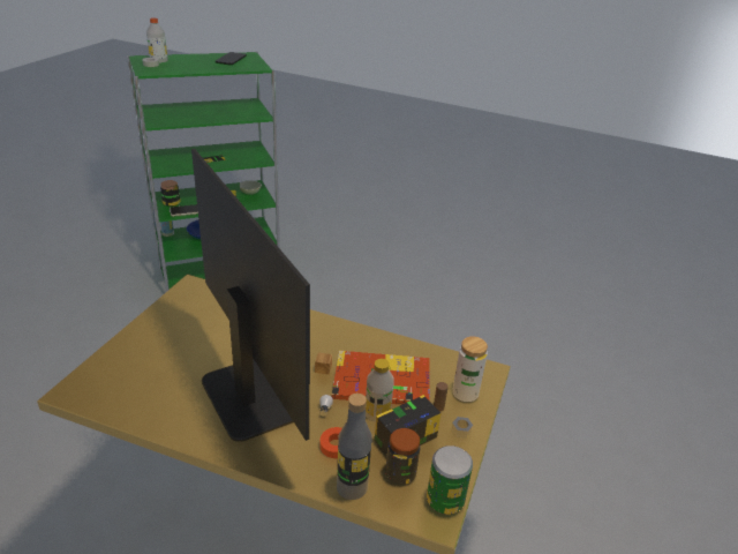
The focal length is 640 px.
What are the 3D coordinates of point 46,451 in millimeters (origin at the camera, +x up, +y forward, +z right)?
(-598, 2242, -1101)

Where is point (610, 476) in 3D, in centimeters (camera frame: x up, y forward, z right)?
(-71.9, 225.2, 87.2)

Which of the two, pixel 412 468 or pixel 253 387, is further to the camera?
pixel 253 387

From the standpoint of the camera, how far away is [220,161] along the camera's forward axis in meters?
2.81

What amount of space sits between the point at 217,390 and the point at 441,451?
52.6cm

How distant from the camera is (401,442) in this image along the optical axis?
1.19 metres

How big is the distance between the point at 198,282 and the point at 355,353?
0.52m

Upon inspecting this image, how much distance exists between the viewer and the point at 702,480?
88.64 inches

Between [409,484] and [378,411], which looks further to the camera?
[378,411]

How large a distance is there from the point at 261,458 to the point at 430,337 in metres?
1.67

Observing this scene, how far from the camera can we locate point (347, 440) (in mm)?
1118

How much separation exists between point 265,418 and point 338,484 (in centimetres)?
23.5

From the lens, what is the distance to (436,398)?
1.38 meters

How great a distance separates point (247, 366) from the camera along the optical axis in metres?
1.31

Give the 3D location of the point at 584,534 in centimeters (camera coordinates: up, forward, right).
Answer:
(-84.5, 204.9, 70.5)

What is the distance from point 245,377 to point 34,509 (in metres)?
1.20

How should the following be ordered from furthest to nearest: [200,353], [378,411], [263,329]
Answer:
[200,353] → [378,411] → [263,329]

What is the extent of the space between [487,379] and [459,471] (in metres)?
0.40

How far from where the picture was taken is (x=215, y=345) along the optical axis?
154.0 cm

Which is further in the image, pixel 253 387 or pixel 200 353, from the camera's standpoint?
pixel 200 353

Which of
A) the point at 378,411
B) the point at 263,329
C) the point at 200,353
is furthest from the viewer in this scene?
the point at 200,353

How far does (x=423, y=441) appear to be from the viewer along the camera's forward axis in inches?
51.55

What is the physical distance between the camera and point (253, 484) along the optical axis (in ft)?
4.07
